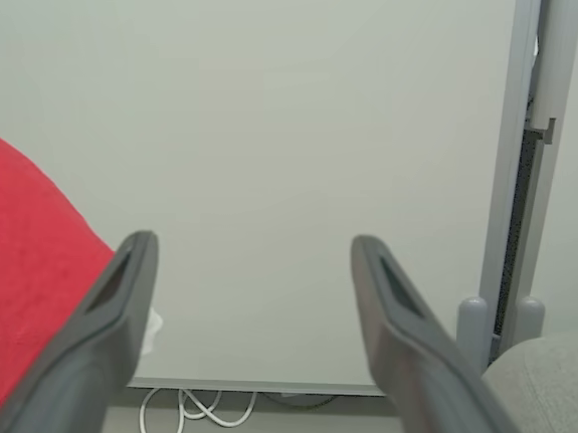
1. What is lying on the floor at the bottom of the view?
Some looping cables are lying on the floor.
2. Quick check: how far is the point near (272,66) from the surface at (246,310)? Give it in cm.
36.1 cm
3. More than 30 cm between the camera and the surface at (455,30)? Return a boolean.
true
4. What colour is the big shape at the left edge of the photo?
It is bright red.
5. In this picture, how far from the camera is the surface at (119,30)? Give it in cm.
62.3 cm
6. The point near (272,66) — depth? Give it in cm.
63.2 cm
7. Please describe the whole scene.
A large, plain pale panel in a grey frame fills most of the view, with the two grey gripper fingers in front of it. Something bright red comes in from the left, and a rounded light grey object sits in the lower right corner. White cables curl along the bottom, below the panel's lower edge.
